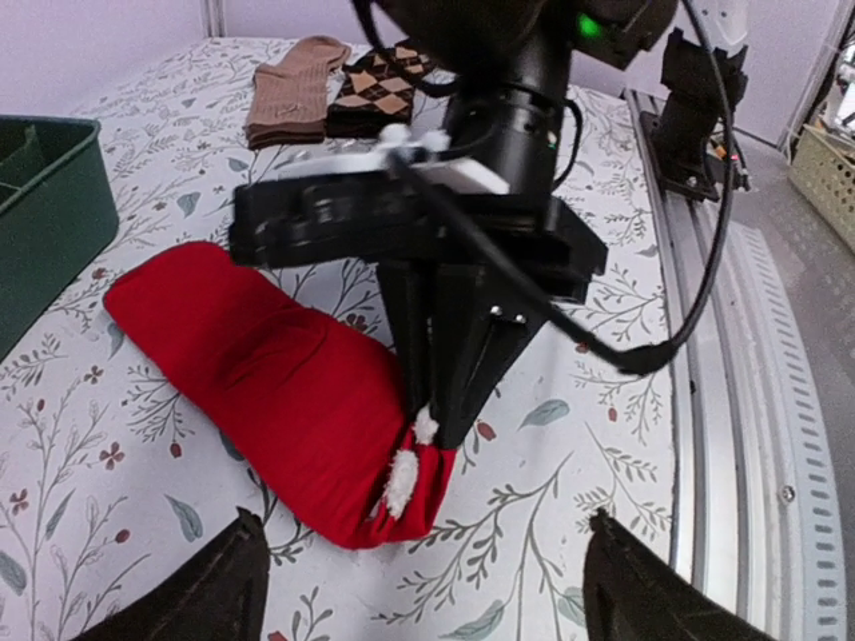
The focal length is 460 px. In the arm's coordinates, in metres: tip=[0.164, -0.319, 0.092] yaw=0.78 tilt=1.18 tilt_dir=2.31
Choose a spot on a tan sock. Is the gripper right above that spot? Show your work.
Tan sock: at (289, 103)
Spot straight below the gripper: (403, 592)
Offset right in the picture ≈ -0.132 m
Offset up in the picture ≈ 0.418 m
Picture right, in the arm's axes = (cos(yaw), sin(yaw)) = (cos(0.78), sin(0.78)) = (0.711, 0.703)
Picture up, in the arm's axes = (-sin(yaw), cos(yaw)) = (-0.703, 0.711)
Move = offset right * picture right + offset up * picture up = -0.132 * (0.711, 0.703) + 0.418 * (-0.703, 0.711) = (-0.388, 0.204) m
New position = tip + move = (0.164, -0.319) + (-0.388, 0.204) = (-0.224, -0.115) m
Distance to move = sqrt((-0.388)^2 + 0.204^2) = 0.438 m
Lined up (within 0.02 m)? 0.438 >= 0.02, so no
